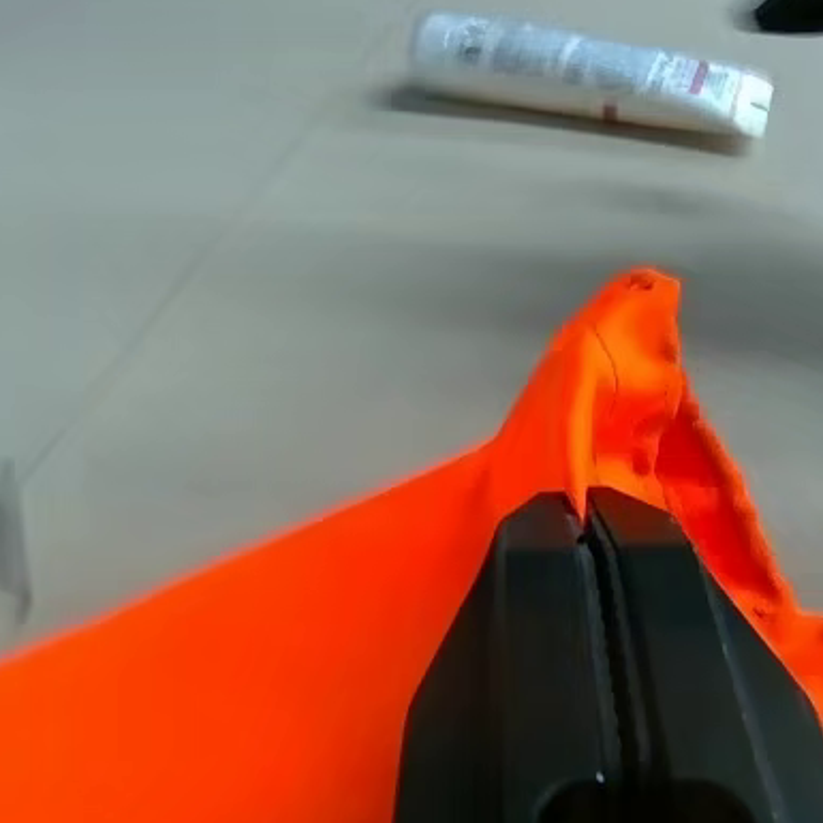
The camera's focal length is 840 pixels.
**Question:** Planning a pinch grasp: is the white tube at (516,63) narrower than the 2 in finger gap?
**Answer:** Yes.

**Question:** From end to end, how long is the white tube at (516,63)? I need it in inches. No need to be exact.
**Answer:** Probably 6 in.

